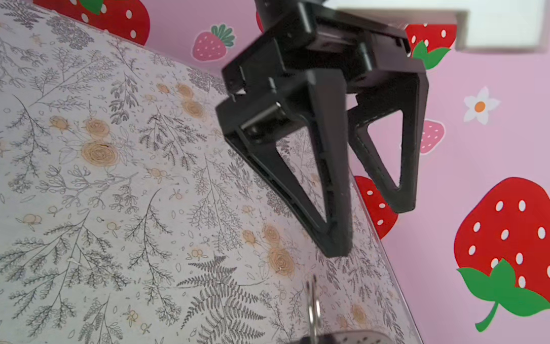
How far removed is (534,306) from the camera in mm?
441

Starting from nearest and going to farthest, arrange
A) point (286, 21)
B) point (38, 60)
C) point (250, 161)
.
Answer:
point (286, 21) < point (250, 161) < point (38, 60)

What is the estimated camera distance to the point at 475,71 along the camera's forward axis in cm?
57.2

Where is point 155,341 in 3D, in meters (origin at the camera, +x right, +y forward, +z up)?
(-0.111, 0.350, -0.152)

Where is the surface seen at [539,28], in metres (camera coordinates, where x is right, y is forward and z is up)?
(0.091, 0.104, 0.046)

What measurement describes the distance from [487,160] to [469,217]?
95 millimetres

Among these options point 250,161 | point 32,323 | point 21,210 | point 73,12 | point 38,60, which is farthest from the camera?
point 73,12

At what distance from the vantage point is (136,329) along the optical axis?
348 mm

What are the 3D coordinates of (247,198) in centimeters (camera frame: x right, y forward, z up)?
(-3.8, 53.3, -3.6)

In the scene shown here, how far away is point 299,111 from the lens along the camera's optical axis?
0.458 ft

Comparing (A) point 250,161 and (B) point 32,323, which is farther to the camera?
(B) point 32,323

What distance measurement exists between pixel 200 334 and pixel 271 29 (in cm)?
32.3

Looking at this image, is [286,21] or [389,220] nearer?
[286,21]

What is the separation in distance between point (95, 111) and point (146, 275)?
225 millimetres

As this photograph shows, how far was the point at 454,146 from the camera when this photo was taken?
58.3 cm

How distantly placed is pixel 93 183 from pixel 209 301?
18.1 centimetres

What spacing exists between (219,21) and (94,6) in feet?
0.687

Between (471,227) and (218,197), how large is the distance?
1.345 feet

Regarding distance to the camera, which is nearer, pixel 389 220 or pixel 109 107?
pixel 109 107

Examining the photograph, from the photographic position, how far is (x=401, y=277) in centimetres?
62.6

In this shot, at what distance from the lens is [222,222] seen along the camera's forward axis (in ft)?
1.569

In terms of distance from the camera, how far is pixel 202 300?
39.7 centimetres

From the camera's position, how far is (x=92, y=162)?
43.4cm
